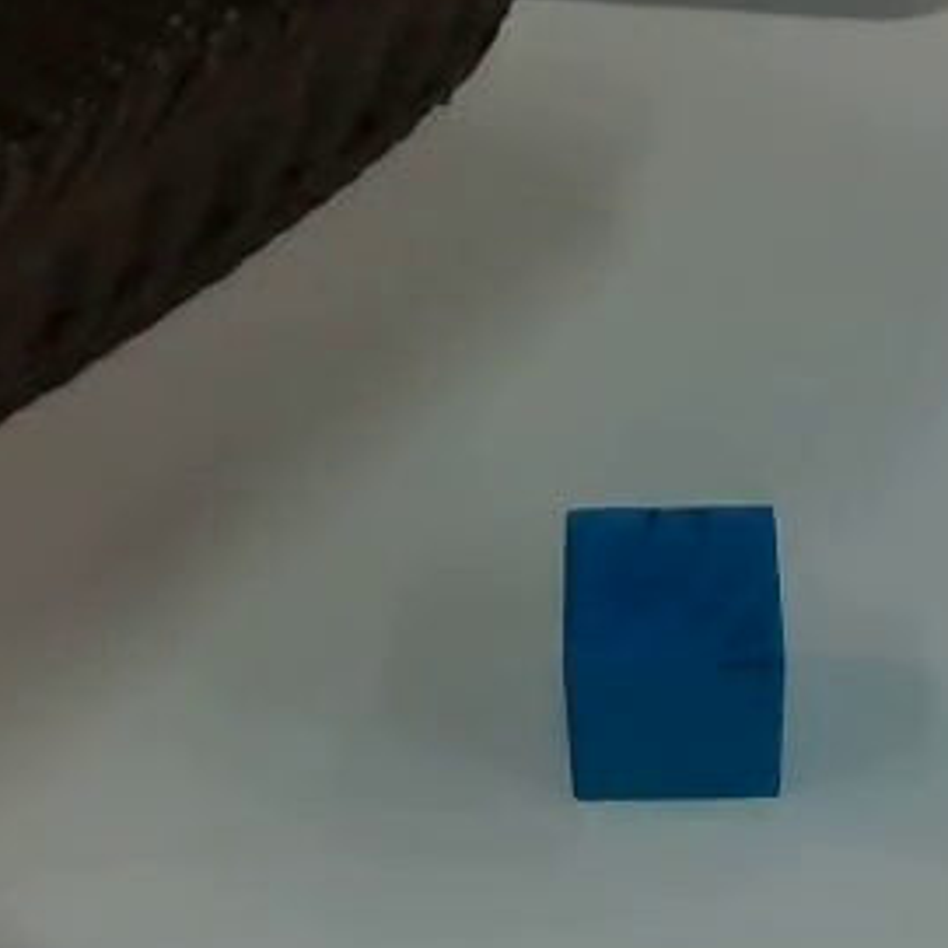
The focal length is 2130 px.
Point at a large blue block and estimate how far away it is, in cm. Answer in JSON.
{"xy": [673, 655], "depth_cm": 46.8}
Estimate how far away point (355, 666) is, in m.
0.539
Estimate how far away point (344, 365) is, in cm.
61.7
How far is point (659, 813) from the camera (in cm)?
50.3
